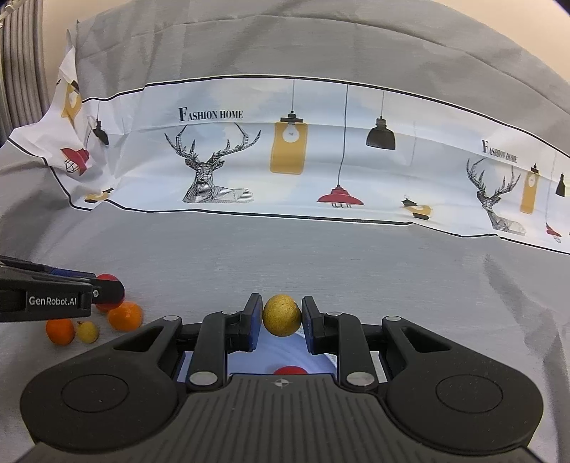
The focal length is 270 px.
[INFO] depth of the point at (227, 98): 44.8 cm
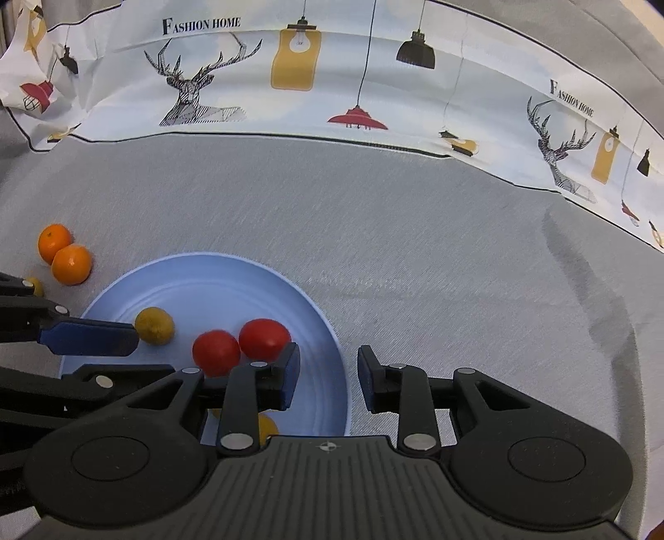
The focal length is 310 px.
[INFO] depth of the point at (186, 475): 4.2 cm
